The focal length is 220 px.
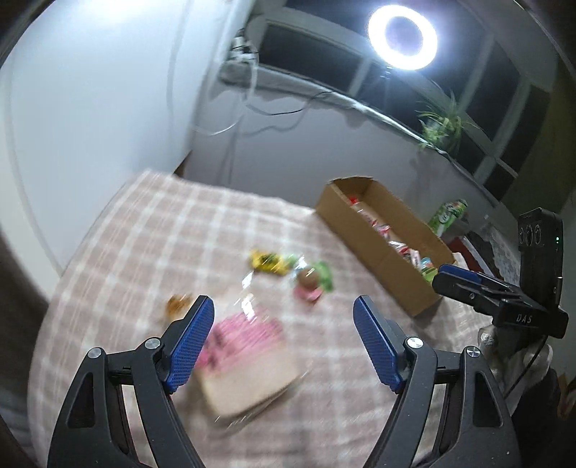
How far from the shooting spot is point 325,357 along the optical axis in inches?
7.95

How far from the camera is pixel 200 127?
2.036 ft

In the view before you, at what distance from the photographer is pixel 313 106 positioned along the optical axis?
0.60 metres

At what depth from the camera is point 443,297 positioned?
0.34 metres

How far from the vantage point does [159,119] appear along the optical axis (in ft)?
1.12

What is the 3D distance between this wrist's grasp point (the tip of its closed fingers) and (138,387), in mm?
97

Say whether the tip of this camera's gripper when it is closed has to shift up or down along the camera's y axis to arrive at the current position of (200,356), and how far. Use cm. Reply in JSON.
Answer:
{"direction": "down", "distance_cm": 5.1}

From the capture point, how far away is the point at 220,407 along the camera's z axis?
118 millimetres

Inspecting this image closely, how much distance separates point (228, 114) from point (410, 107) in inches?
26.54

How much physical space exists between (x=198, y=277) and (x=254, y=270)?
65mm

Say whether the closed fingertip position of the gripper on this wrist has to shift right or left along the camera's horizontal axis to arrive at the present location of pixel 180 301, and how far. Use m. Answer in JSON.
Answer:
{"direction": "left", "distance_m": 0.083}

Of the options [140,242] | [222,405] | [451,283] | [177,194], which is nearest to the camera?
[222,405]

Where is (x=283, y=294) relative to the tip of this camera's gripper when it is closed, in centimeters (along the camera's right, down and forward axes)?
(-0.1, 2.8, 11.5)

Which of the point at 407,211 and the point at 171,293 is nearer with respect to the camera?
the point at 171,293

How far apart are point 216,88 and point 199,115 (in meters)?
0.10

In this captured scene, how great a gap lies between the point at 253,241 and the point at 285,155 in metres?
0.51

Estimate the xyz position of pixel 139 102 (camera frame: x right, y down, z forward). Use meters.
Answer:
(-0.228, -0.216, 0.241)

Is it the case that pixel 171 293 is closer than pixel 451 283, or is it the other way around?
pixel 451 283

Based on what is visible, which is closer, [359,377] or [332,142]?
[359,377]

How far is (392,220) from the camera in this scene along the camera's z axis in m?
0.43

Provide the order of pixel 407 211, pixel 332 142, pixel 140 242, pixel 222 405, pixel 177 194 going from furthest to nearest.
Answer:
pixel 332 142
pixel 407 211
pixel 177 194
pixel 140 242
pixel 222 405

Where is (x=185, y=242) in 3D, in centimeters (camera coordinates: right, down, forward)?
(-11.8, 0.3, 24.8)

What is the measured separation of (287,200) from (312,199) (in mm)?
96

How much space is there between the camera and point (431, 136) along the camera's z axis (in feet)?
1.91

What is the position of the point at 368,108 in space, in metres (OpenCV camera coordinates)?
(0.276, -0.430, 0.596)

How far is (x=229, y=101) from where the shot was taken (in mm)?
573

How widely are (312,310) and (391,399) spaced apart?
0.476 ft
